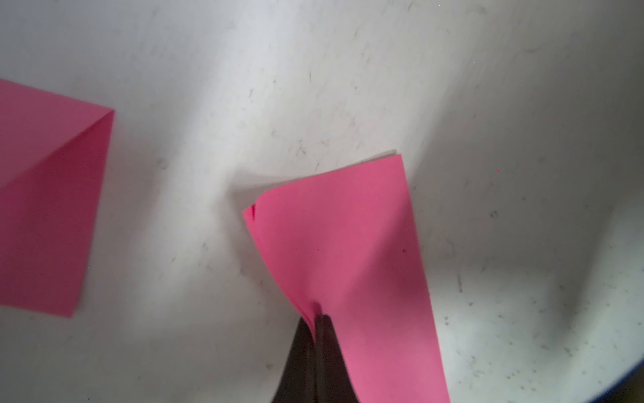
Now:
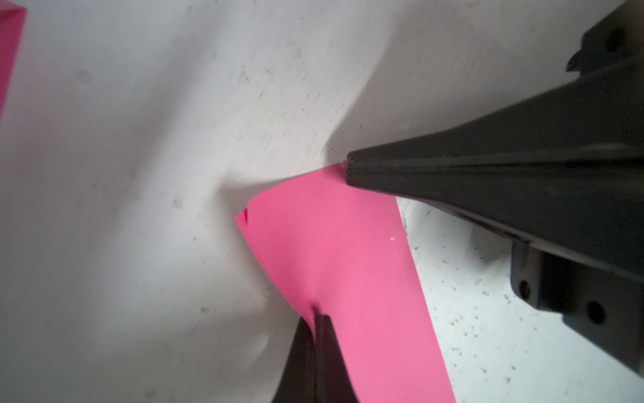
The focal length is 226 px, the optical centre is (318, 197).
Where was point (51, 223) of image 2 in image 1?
[138, 294]
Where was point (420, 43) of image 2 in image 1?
[476, 98]
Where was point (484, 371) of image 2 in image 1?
out of view
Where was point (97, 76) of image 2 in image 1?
[171, 162]
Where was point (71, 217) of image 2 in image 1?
[154, 288]
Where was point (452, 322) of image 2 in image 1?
[508, 376]
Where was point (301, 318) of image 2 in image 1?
on the gripper
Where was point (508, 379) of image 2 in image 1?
out of view
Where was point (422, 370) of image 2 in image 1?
out of view
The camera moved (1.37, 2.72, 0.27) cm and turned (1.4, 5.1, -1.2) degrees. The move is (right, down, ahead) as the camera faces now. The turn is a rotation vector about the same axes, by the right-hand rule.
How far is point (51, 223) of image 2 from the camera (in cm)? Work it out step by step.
Same point in image 1: (138, 294)
Lens distortion: small
With the camera's turn undone = (138, 294) rotated by (-1.4, -5.1, 1.2) degrees = (98, 305)
Disparity in y = 305 − 223 = 82 px
Pixels from centre = 305 − 197 = 108 px
Depth = (focal length × move down − pixels from centre × move ahead) / disparity = (226 × 2.72 − 108 × 0.27) / 82 = (614.72 − 29.16) / 82 = 585.56 / 82 = 7.1 cm
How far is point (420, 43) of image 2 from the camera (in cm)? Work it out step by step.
Same point in image 1: (476, 98)
Lens distortion: small, but non-square pixels can throw off triangulation
Depth by eye ≈ 9.7 cm
